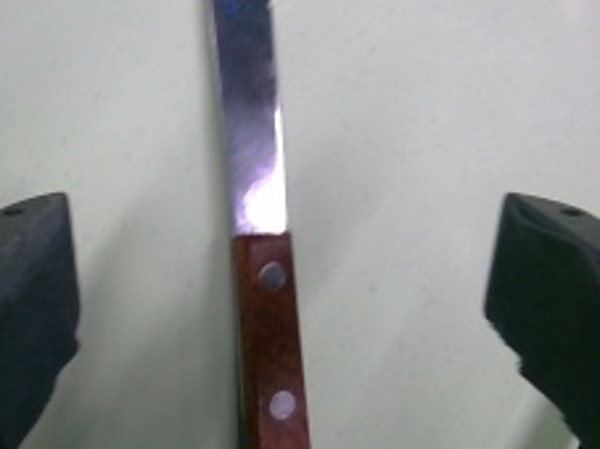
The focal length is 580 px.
distance from the spot at (30,220) to the knife near (273,373) is roughly 6.2 centimetres
Of the spot at (522,33) and the knife near (273,373), the one nearer the lens is the knife near (273,373).
In this image, the depth of the spot at (204,265) is roughly 12.7 centimetres.
The spot at (524,402) has a depth from the camera of 16.1 centimetres.
